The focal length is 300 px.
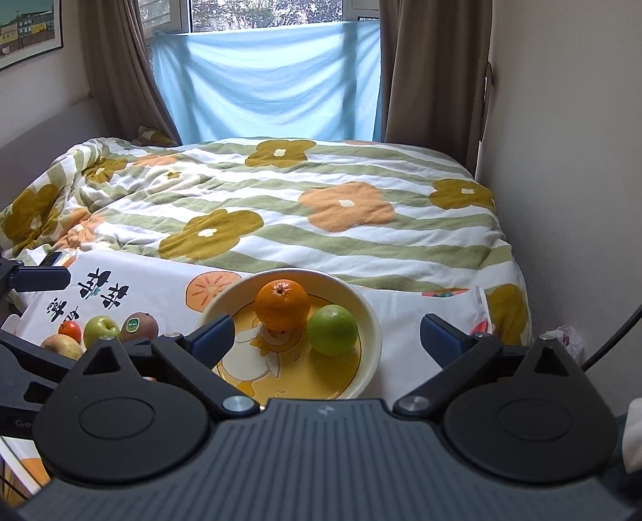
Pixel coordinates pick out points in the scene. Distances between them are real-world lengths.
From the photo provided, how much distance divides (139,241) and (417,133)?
1264 mm

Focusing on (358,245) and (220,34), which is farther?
(220,34)

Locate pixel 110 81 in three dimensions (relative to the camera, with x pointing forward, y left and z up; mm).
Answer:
(1224, 1277, 990)

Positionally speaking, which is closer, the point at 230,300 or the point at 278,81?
the point at 230,300

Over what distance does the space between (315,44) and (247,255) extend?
1.179m

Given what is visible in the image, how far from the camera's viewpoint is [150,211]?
91.4cm

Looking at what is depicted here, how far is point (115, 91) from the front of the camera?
1.283m

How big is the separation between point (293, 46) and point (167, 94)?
80.4 cm

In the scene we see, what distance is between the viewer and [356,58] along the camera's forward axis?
4.165 feet

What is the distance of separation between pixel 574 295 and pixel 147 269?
961mm

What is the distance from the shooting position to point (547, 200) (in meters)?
0.726

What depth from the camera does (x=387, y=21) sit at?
3.377 ft

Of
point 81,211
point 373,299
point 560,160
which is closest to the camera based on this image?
point 373,299

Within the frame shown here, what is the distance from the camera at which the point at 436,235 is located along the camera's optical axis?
2.483 feet

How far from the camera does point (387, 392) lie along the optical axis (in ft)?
0.905

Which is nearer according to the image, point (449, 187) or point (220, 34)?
point (449, 187)

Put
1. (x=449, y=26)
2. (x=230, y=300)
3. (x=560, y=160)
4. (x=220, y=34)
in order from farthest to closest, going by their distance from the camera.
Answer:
(x=220, y=34)
(x=449, y=26)
(x=560, y=160)
(x=230, y=300)

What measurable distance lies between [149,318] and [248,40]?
4.919ft

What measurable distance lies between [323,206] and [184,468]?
2.810 feet

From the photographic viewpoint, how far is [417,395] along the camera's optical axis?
0.200ft

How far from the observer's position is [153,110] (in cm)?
142.0

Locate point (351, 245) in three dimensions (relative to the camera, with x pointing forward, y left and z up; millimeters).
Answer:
(750, -67, 8)

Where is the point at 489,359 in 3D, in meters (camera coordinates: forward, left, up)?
(0.072, -0.047, -0.032)
